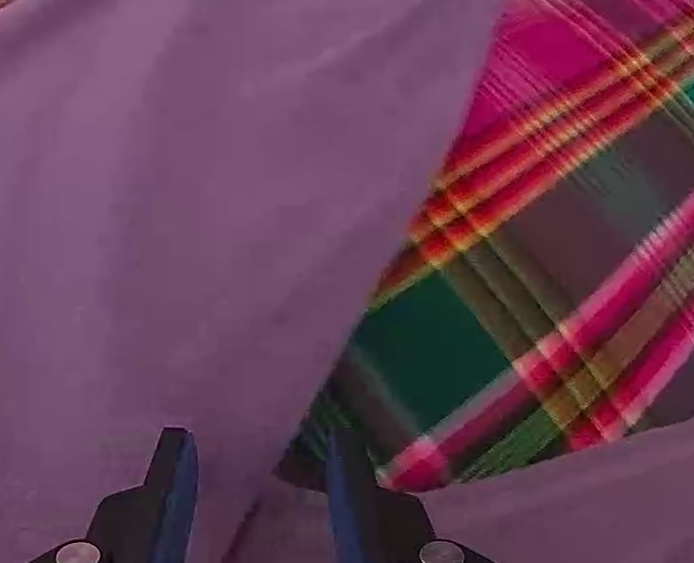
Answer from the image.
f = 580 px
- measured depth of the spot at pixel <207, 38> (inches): 7.5
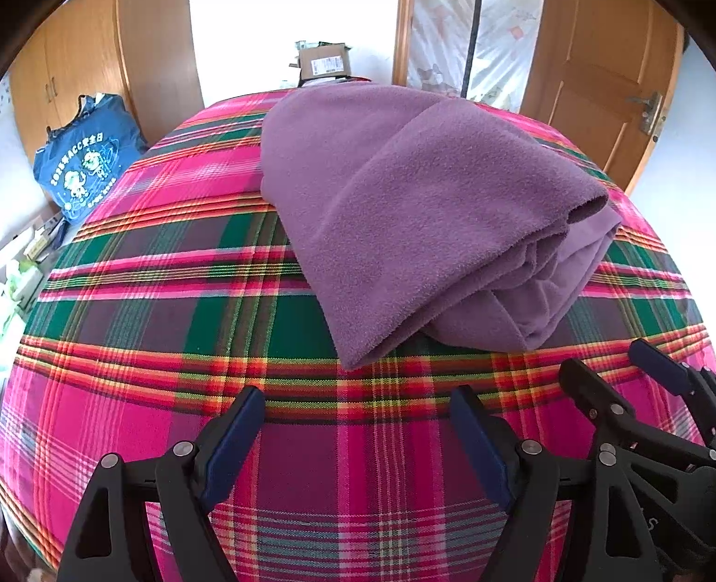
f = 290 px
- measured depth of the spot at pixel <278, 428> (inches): 4.2
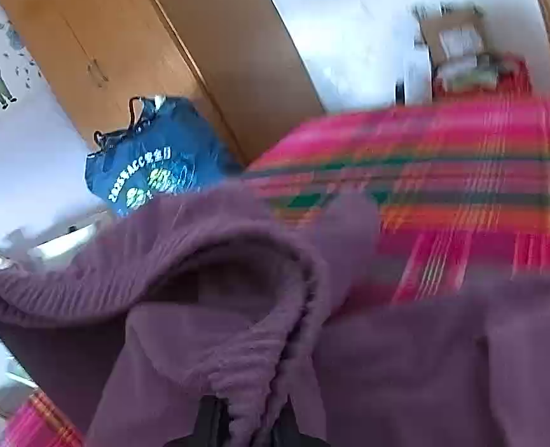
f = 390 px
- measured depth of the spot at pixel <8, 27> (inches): 51.5
